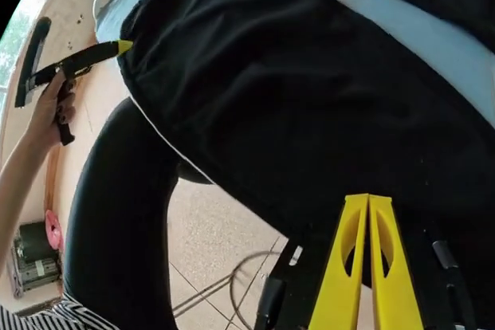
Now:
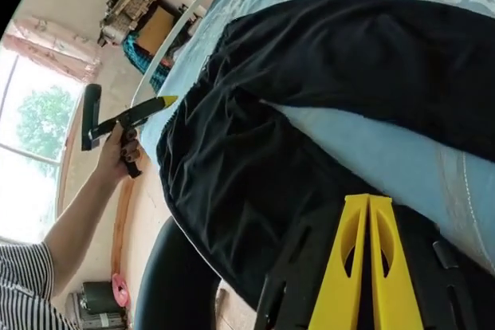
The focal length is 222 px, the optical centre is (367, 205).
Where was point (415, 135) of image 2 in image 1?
[468, 39]
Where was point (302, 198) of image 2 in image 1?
[338, 62]
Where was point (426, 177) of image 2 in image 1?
[477, 76]
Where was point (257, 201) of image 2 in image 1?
[269, 62]
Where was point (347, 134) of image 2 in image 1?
[399, 17]
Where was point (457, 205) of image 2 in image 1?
out of view
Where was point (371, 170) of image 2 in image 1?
[423, 54]
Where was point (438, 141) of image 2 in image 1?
[489, 51]
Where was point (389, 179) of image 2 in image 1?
[442, 67]
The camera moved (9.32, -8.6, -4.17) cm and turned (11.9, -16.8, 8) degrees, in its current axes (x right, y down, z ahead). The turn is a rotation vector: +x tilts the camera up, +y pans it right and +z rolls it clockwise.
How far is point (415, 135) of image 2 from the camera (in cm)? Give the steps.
Match in image 1: (468, 39)
Lens distortion: too large to triangulate
Estimated depth ≈ 23.2 cm
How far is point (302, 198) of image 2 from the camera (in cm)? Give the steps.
Match in image 1: (338, 62)
Lens distortion: too large to triangulate
Estimated depth ≈ 25.8 cm
